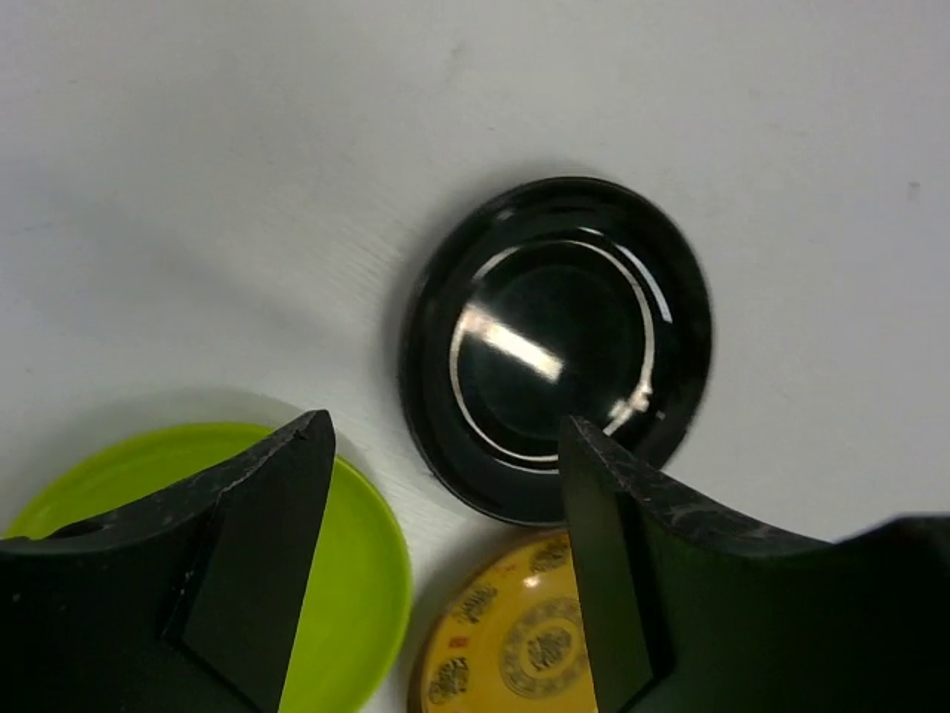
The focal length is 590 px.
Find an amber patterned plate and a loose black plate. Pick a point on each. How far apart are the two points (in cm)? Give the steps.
Amber patterned plate: pixel (505, 646), depth: about 28.1 cm
Loose black plate: pixel (557, 349), depth: about 26.1 cm
Offset in the image plane: about 14.5 cm
Depth offset = 28.1 - 26.1 = 2.0 cm
Distance = sqrt(offset in the image plane^2 + depth offset^2) = sqrt(14.5^2 + 2.0^2) = 14.6 cm
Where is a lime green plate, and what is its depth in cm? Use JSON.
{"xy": [371, 580], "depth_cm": 24.4}
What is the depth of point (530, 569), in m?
0.28
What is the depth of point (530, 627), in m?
0.28
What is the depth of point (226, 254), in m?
0.22
